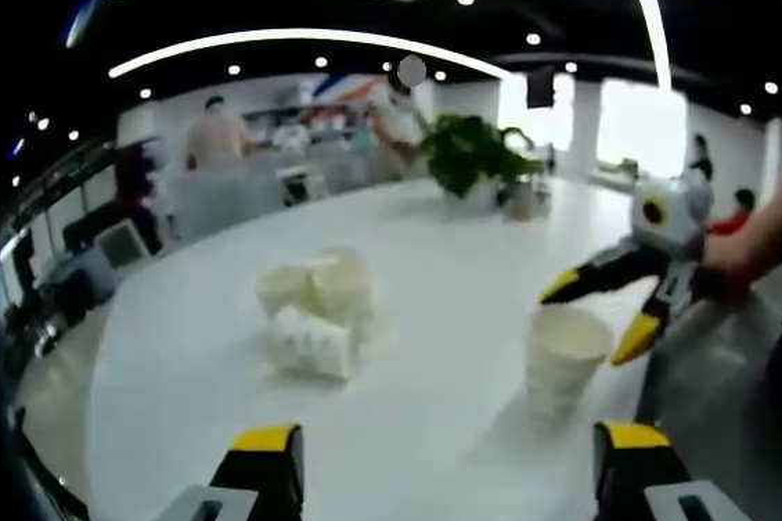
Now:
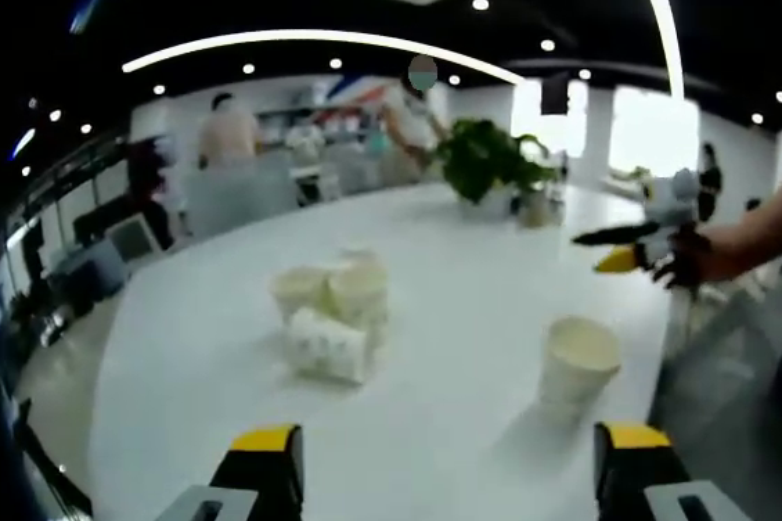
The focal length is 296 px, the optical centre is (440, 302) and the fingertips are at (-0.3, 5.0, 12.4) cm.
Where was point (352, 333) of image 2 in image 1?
[336, 330]
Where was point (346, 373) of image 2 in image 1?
[331, 369]
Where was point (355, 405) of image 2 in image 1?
[342, 401]
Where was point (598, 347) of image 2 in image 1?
[586, 335]
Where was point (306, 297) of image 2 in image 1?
[290, 295]
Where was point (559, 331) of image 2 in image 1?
[546, 322]
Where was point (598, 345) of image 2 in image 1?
[586, 334]
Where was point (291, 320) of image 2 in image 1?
[276, 319]
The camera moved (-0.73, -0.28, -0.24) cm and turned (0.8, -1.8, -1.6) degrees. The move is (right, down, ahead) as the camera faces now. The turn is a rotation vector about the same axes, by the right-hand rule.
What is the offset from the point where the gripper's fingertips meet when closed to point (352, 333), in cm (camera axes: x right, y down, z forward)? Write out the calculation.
In image 1: (336, 330)
Lens distortion: small
Without the rotation = (336, 330) rotated by (-0.8, 1.8, 1.6) degrees = (345, 331)
Parallax in x = 345 − 352 = -7 px, too small to triangulate
Depth by eye ≈ 29.6 cm
Right of the camera ≈ -9.1 cm
Down from the camera ≈ 3.2 cm
Offset = (right, down, depth) − fingertips = (-9.1, 3.2, 29.6) − (-0.3, 5.0, 12.4) = (-8.8, -1.8, 17.2) cm
Would closing now pinch that exact spot? no
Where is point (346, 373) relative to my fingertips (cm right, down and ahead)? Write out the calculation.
In image 1: (331, 369)
Lens distortion: small
Without the rotation = (331, 369) rotated by (-0.8, 1.8, 1.6) degrees = (339, 370)
Parallax in x = 339 − 346 = -7 px, too small to triangulate
Depth by eye ≈ 28.9 cm
Right of the camera ≈ -9.7 cm
Down from the camera ≈ 7.4 cm
Offset = (right, down, depth) − fingertips = (-9.7, 7.4, 28.9) − (-0.3, 5.0, 12.4) = (-9.4, 2.4, 16.5) cm
Would closing now pinch that exact spot? no
